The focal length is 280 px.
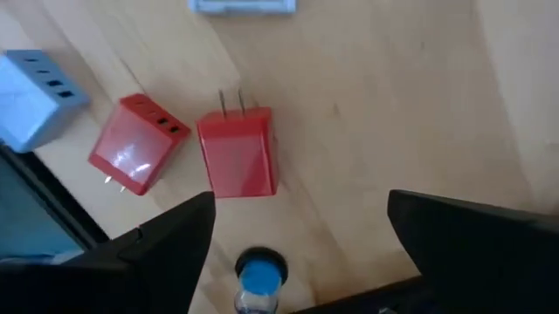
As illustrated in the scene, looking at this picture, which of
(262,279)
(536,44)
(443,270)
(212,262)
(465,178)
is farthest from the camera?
(212,262)

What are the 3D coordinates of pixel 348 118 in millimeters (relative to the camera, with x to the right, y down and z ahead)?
(47, -26, 192)

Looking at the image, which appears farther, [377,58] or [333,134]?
[333,134]

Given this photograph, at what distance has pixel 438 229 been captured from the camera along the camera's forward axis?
0.260 feet

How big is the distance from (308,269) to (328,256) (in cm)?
2.2

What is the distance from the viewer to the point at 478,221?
69 mm

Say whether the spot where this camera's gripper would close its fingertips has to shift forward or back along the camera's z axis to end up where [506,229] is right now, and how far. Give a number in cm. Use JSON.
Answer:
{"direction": "back", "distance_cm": 4.6}

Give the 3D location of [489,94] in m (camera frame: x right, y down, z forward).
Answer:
(0.133, -0.039, 0.177)

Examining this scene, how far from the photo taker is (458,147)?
0.19 meters

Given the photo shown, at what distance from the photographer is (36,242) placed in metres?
0.27

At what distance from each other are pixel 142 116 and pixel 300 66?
10.7cm

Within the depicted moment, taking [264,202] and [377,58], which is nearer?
[377,58]

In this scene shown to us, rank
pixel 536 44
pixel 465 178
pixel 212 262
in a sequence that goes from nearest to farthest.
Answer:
1. pixel 536 44
2. pixel 465 178
3. pixel 212 262

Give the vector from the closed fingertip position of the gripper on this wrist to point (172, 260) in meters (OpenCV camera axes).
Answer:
(-0.038, 0.009, -0.036)

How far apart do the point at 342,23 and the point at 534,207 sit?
0.623 feet

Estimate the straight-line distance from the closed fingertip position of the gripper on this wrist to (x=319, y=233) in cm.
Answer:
13.3

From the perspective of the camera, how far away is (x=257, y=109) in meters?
0.19

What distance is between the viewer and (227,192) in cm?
19.3

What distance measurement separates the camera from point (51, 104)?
0.600 ft

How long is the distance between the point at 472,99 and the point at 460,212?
0.453 ft

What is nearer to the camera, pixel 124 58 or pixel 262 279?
pixel 124 58

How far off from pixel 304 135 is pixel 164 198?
12.8 centimetres

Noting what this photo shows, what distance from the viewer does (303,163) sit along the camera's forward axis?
20.9 cm

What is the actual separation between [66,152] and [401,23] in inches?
10.37

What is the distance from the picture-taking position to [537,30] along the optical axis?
161 millimetres

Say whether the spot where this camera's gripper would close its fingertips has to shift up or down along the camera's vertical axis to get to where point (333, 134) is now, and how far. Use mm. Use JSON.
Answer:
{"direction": "up", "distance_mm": 34}

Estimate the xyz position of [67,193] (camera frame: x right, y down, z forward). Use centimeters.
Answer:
(-18.4, 3.2, 24.5)
